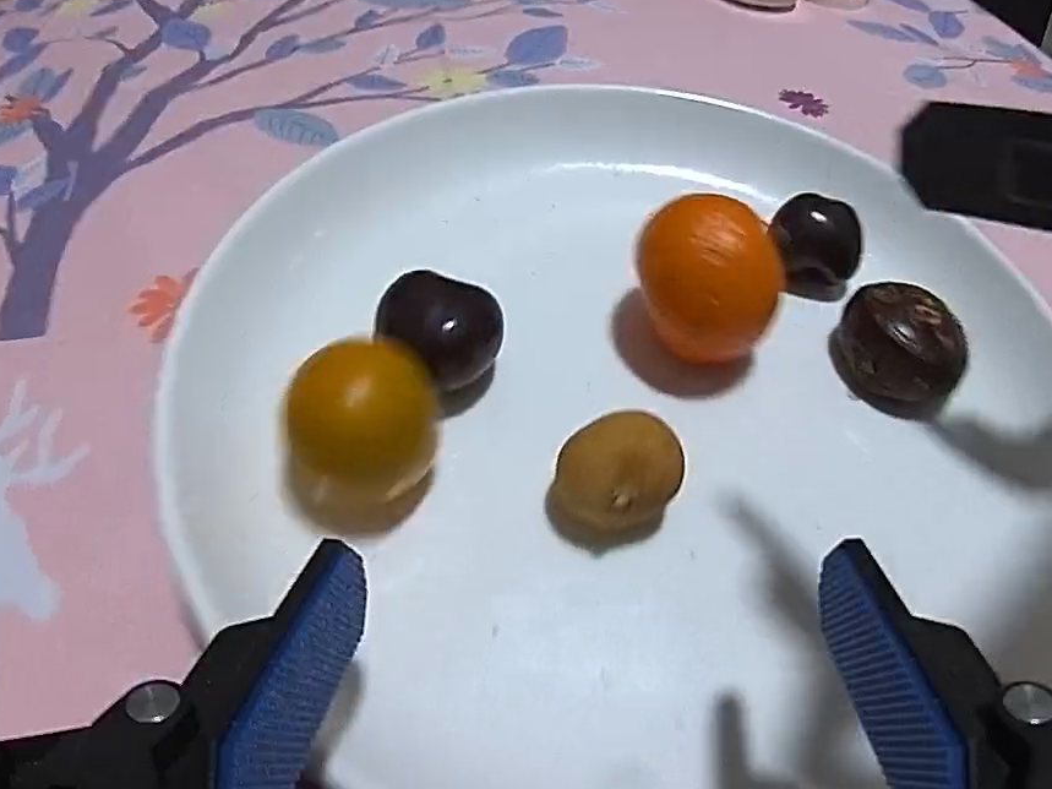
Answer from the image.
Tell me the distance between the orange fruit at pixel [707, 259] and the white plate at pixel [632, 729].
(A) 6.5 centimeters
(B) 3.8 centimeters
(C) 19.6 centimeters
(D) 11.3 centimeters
D
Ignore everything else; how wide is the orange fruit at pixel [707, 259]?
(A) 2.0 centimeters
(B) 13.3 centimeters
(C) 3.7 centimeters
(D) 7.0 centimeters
C
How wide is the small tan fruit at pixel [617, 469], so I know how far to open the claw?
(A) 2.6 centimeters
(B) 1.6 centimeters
A
